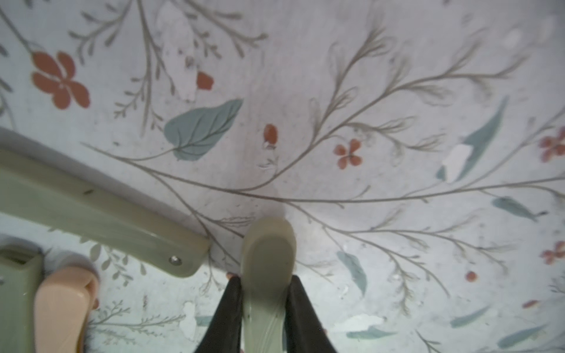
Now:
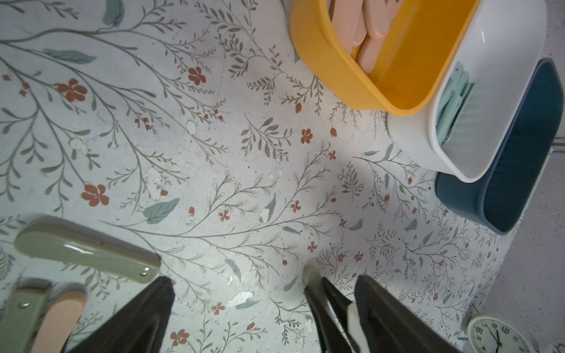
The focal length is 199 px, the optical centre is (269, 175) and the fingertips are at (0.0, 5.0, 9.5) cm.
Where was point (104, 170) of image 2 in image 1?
[60, 10]
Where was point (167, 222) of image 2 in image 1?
[216, 159]
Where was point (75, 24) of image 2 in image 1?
out of view
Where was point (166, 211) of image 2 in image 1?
[214, 133]
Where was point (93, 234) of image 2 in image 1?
[79, 173]
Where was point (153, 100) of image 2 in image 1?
out of view
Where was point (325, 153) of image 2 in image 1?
out of view
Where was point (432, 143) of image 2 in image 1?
out of view
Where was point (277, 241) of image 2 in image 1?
[468, 230]
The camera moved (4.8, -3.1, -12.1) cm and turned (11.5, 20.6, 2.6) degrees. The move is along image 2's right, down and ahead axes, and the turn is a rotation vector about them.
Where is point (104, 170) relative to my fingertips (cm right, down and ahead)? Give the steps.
Match in image 1: (60, 10)
Lens distortion: small
With the camera's turn undone = (60, 10) rotated by (-11.5, -20.6, -2.6) degrees = (-127, 4)
Shift in x = -127 − 104 = -231 px
Pixels from centre = -127 − 269 = -396 px
Depth = (focal length × move right − pixels from centre × move ahead) / shift = (199 × 4.8 − (-396) × (-12.1)) / (-231) = (955.2 − 4791.6) / (-231) = -3836.4 / (-231) = 16.6 cm
Right of the camera = (x − centre x) × depth / focal length = (104 − 269) × 16.6 / 199 = -13.8 cm
Down from the camera = (y − centre y) × depth / focal length = (170 − 175) × 16.6 / 199 = -0.4 cm
From the fingertips = (right, down, depth) − fingertips = (-13.8, -0.4, 16.6) − (0.0, 5.0, 9.5) = (-13.8, -5.4, 7.1) cm
Would closing now pinch that exact spot? no
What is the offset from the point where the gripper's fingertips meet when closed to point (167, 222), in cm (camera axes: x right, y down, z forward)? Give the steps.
Match in image 1: (216, 159)
Lens distortion: small
With the camera's turn undone = (216, 159) rotated by (-11.5, -20.6, -2.6) degrees = (126, 205)
Shift in x = 126 − 167 = -41 px
Pixels from centre = 126 − 269 = -143 px
Depth = (focal length × move right − pixels from centre × move ahead) / shift = (199 × 4.8 − (-143) × (-12.1)) / (-41) = (955.2 − 1730.3) / (-41) = -775.1 / (-41) = 18.9 cm
Right of the camera ≈ -9.6 cm
Down from the camera ≈ 4.2 cm
From the fingertips = (right, down, depth) − fingertips = (-9.6, 4.2, 18.9) − (0.0, 5.0, 9.5) = (-9.6, -0.8, 9.4) cm
Would closing now pinch that exact spot? no
